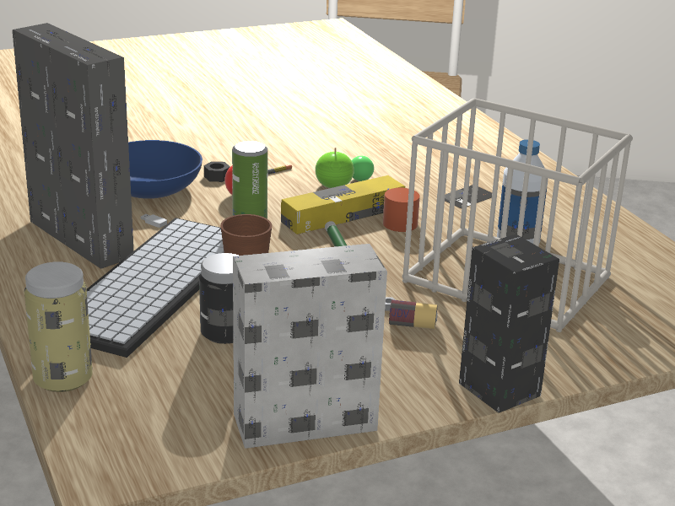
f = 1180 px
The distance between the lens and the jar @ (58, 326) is 1.36m.
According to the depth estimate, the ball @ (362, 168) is 1.96m from the camera.
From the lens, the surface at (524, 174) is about 1.72m away.
